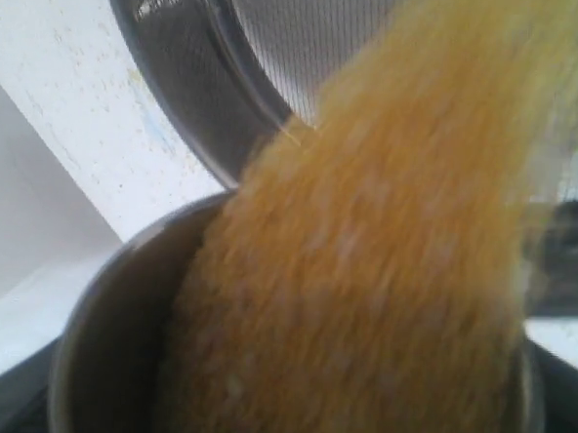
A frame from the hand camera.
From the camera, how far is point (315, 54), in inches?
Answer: 7.5 inches
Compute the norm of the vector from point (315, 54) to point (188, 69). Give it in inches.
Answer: 2.0 inches
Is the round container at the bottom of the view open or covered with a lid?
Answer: It is open, with no lid on it.
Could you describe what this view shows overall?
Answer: A fuzzy-looking, golden-orange mass fills much of the close-up view, with its lower part inside a round, dark-walled container. Behind it is a metal item with a curved rim and a fine grey mesh, on a white, speckled surface.
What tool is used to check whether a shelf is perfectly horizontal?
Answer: A spirit level
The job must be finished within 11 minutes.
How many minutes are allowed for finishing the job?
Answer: The job must be finished within 11 minutes.
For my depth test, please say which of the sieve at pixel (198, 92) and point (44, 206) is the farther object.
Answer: Point (44, 206)
